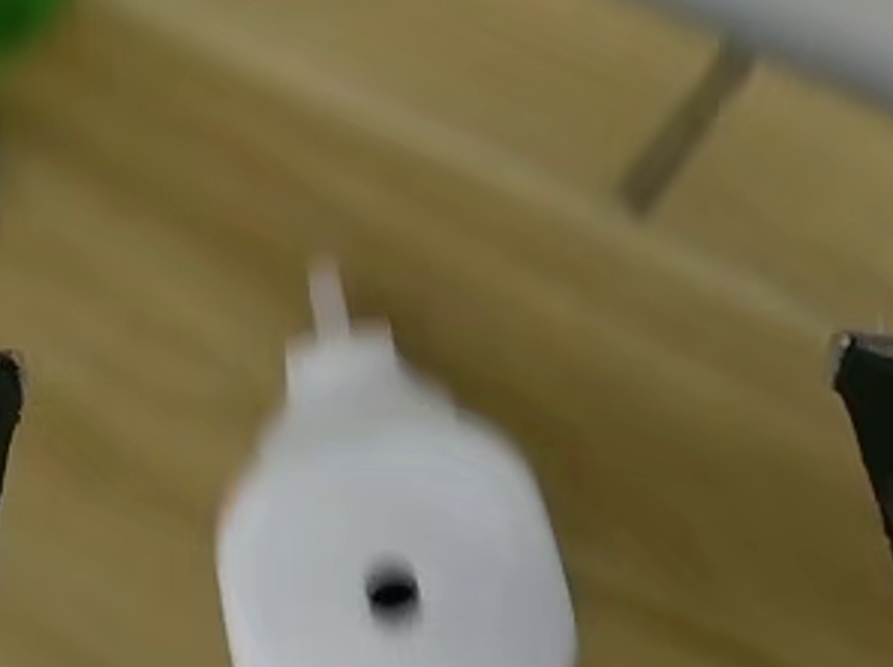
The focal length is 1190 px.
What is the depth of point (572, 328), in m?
0.244
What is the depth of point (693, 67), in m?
0.267
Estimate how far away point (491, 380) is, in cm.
24.1
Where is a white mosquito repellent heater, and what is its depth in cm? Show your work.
Pixel: (398, 608)
Edges: (217, 564), (532, 485)
Size in pixels = √((532 − 217)² + (564 − 485)²) = 325 px
Real size ≈ 5.4 cm
Distance = focal length × real size / size in pixels = 1190 × 5.4 / 325 = 19.8 cm
